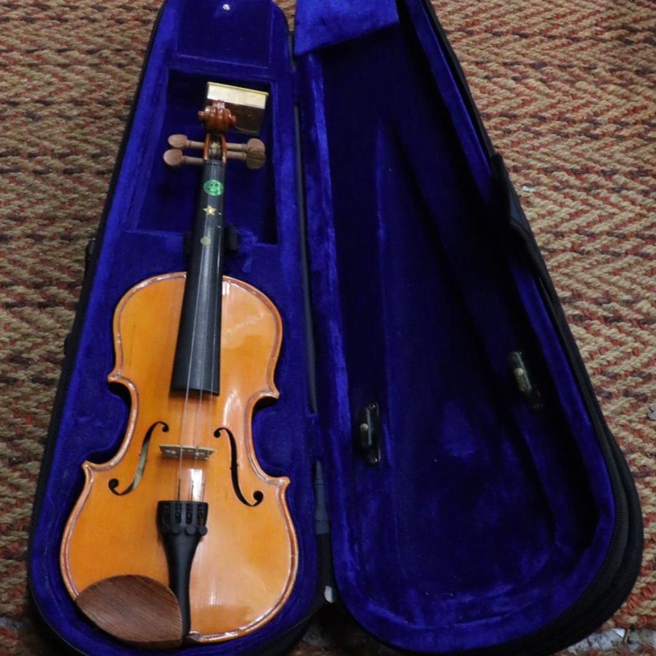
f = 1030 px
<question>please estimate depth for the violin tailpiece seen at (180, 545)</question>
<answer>72.9 centimetres</answer>
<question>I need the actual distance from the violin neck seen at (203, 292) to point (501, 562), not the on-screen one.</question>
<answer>31.5 centimetres</answer>
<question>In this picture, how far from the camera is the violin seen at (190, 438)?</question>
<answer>77.9 centimetres</answer>
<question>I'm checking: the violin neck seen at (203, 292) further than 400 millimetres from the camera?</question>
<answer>yep</answer>
